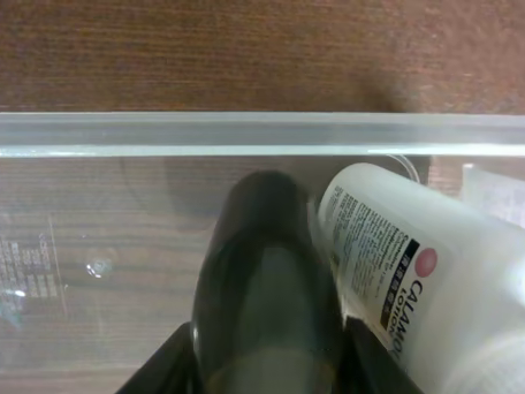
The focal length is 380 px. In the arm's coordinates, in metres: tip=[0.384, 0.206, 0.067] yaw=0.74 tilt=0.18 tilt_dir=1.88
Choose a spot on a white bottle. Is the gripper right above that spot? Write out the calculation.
White bottle: pixel (464, 293)
Going straight down, the gripper lands at: (243, 240)
Error right in the image ≈ 0.038 m
Error up in the image ≈ 0.025 m (measured parallel to the ground, though from here the point appears below the landing spot)
Image right, in the arm's axes = (cos(yaw), sin(yaw)) = (cos(0.74), sin(0.74)) = (0.738, 0.674)
Image up, in the arm's axes = (-sin(yaw), cos(yaw)) = (-0.674, 0.738)
Move = error right × image right + error up × image up = 0.038 × (0.738, 0.674) + 0.025 × (-0.674, 0.738) = (0.011, 0.044) m
Goal = tip + move = (0.384, 0.206) + (0.011, 0.044) = (0.395, 0.250) m
Distance to move = √(0.011² + 0.044²) = 0.045 m
Lined up (within 0.02 m)? 0.045 ≥ 0.02, so no
